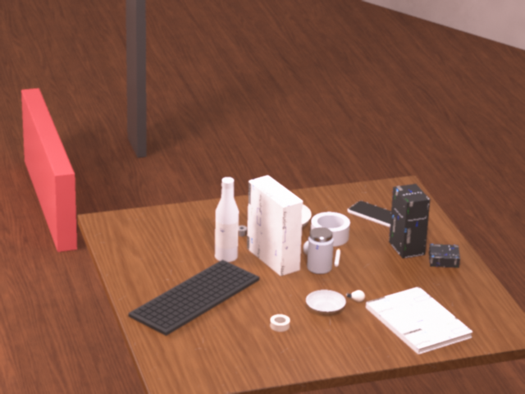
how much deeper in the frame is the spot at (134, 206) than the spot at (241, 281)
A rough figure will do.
around 1.8 meters
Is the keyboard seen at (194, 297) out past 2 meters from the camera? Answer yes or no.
yes
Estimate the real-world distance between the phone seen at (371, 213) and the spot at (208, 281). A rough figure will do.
around 0.6 meters
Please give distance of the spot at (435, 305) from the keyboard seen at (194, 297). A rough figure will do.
around 0.6 meters
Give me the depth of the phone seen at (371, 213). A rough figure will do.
around 4.6 meters
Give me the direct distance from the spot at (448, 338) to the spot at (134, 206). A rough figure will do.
around 2.2 meters
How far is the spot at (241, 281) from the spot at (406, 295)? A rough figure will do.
around 0.4 meters
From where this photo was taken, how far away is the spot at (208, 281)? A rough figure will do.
around 4.2 meters
